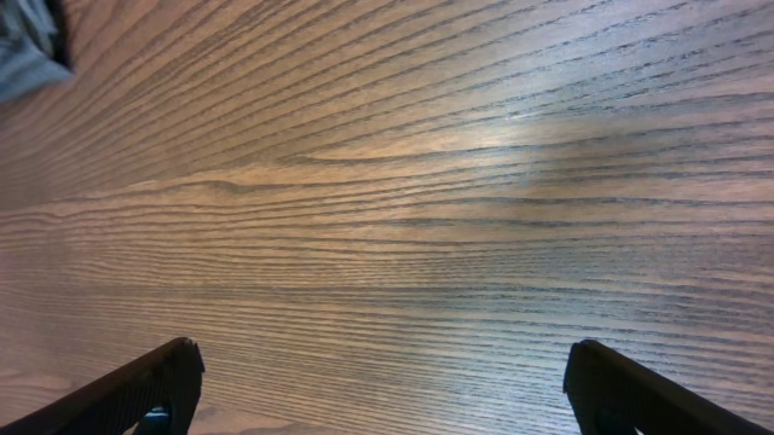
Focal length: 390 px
Query: How far from the tips of my gripper is the grey fabric at pixel <30, 70>? (in cm)
Result: Approximately 35.8 cm
